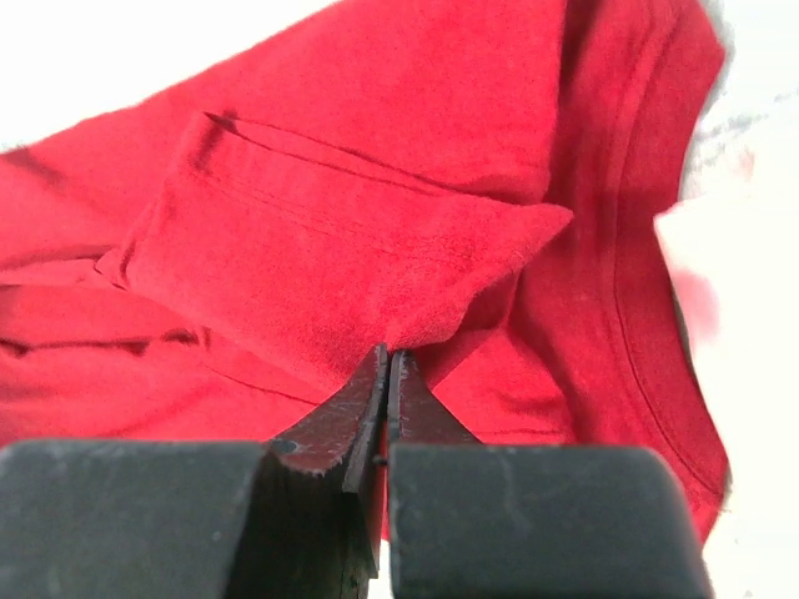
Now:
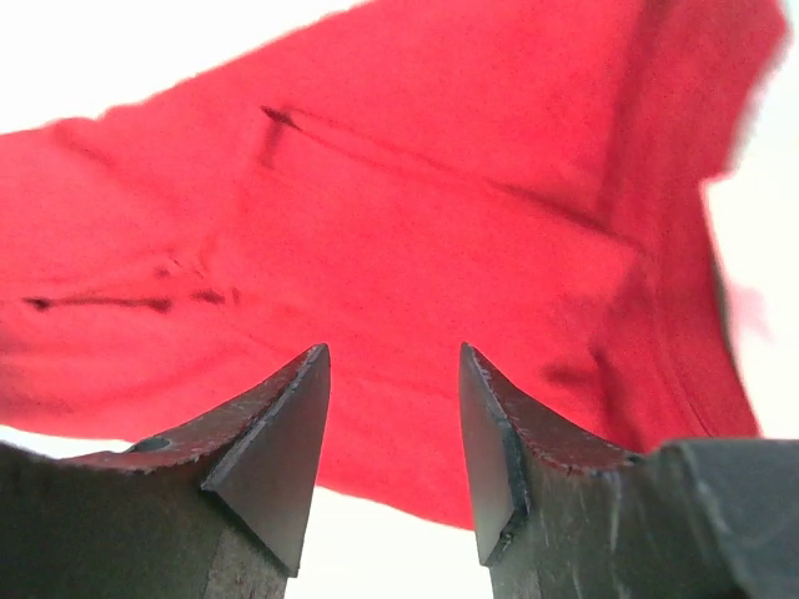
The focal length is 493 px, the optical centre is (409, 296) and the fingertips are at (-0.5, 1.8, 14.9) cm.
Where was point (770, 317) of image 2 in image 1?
[720, 311]
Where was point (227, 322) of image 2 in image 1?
[202, 360]
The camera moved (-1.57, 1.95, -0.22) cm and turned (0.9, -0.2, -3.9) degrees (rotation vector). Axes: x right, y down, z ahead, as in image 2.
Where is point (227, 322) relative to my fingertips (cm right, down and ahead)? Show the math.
In image 1: (202, 360)
Lens distortion: small
With the camera's turn undone = (202, 360) rotated by (-0.9, 0.2, 3.9) degrees = (199, 354)
Disparity in y = 354 - 322 = 32 px
Pixels from centre = 354 - 296 = 58 px
Depth = (focal length · move down - pixels from centre · move ahead) / disparity = (493 · 1.95 - 58 · (-0.22)) / 32 = (961.35 - (-12.76)) / 32 = 974.11 / 32 = 30.4 cm
Right of the camera = (x - centre x) · depth / focal length = (227 - 409) · 30.4 / 493 = -11.2 cm
Down from the camera = (y - centre y) · depth / focal length = (322 - 296) · 30.4 / 493 = 1.6 cm
From the fingertips = (right, down, depth) - fingertips = (-11.2, 1.6, 30.4) - (-0.5, 1.8, 14.9) = (-10.7, -0.2, 15.5) cm
Between the fingers? no
